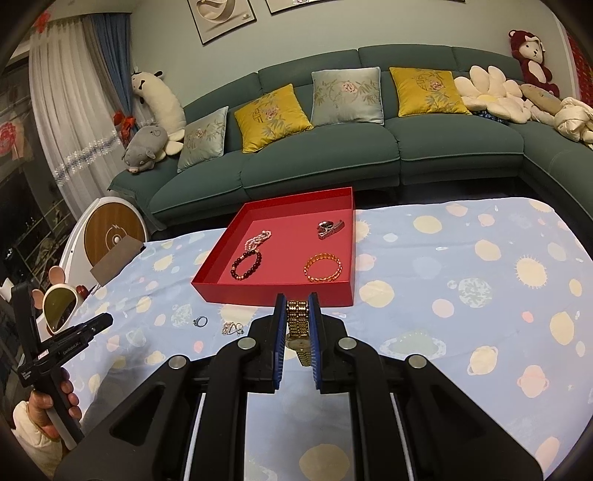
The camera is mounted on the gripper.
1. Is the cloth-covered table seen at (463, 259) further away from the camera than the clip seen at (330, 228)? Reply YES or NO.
NO
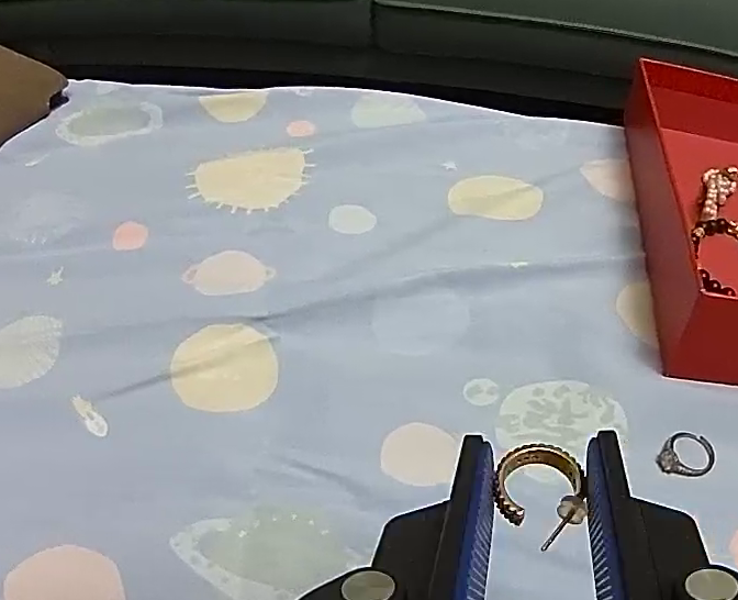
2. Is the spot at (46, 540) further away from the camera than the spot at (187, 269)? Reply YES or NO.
NO
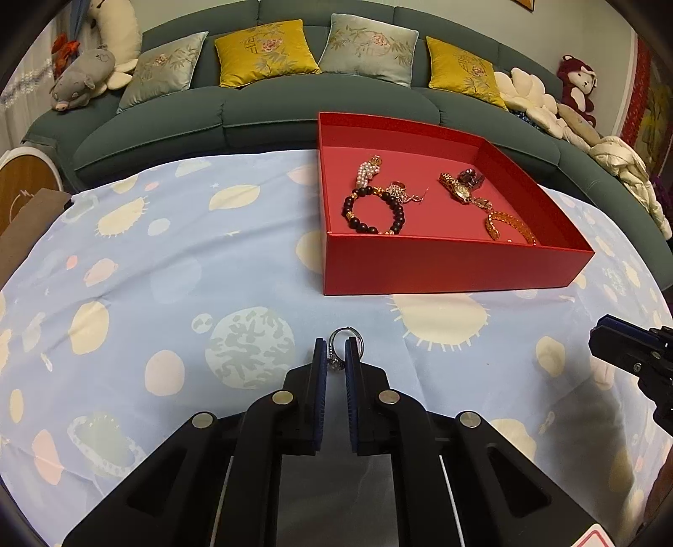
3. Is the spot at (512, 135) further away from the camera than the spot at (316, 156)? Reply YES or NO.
YES
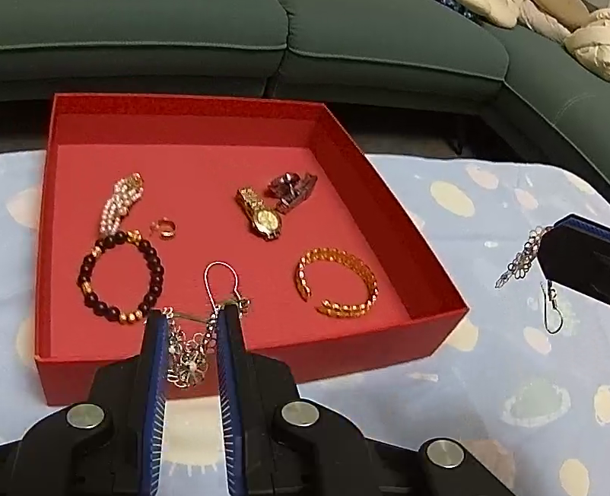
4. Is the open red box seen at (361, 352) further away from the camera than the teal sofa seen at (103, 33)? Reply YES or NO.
NO
